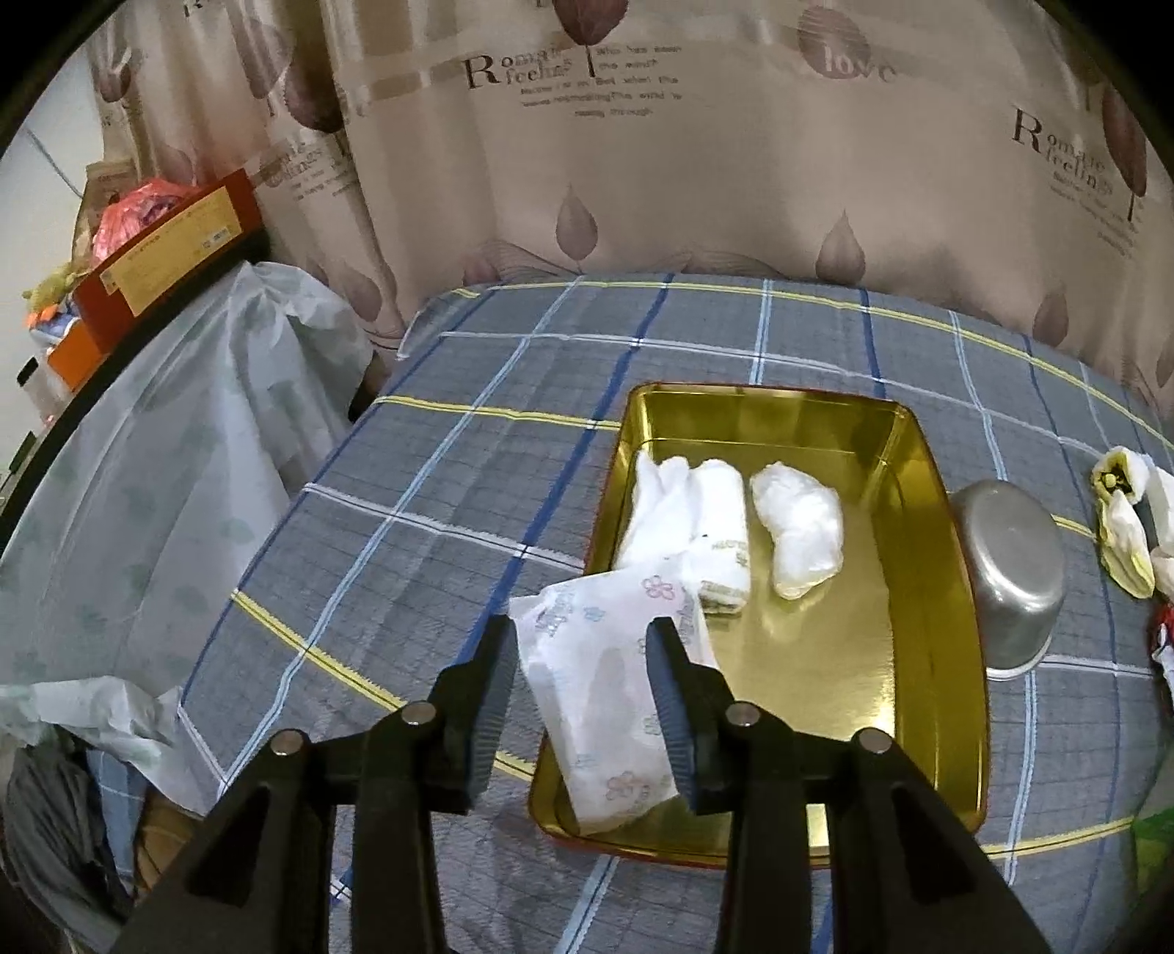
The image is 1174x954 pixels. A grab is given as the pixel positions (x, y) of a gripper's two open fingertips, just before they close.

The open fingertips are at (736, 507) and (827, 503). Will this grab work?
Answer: Yes

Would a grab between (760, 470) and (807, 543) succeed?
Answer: No

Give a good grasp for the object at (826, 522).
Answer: [[738, 493], [845, 577]]

